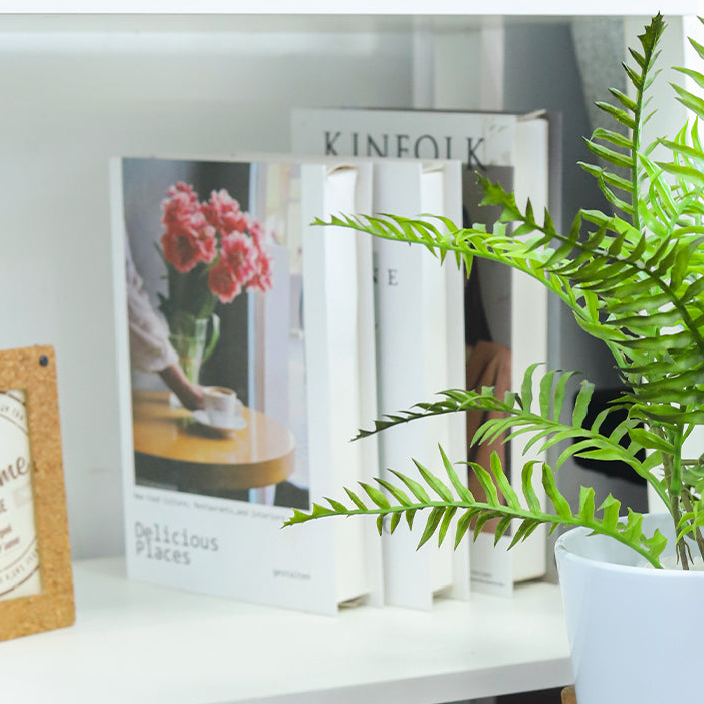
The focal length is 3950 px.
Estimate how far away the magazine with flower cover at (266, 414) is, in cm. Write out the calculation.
Opposite edges: (249, 160), (252, 601)
Physical size ≈ 24.9 cm
Apparent size = √((252 - 249)² + (601 - 160)²) = 441 px
Distance from the camera = focal length · physical size / apparent size = 3950 · 24.9 / 441 = 223.0 cm
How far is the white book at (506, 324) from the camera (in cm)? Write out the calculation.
Opposite edges: (473, 110), (473, 582)
Physical size ≈ 26.8 cm
Apparent size = 582 - 110 = 472 px
Distance from the camera = focal length · physical size / apparent size = 3950 · 26.8 / 472 = 224.3 cm
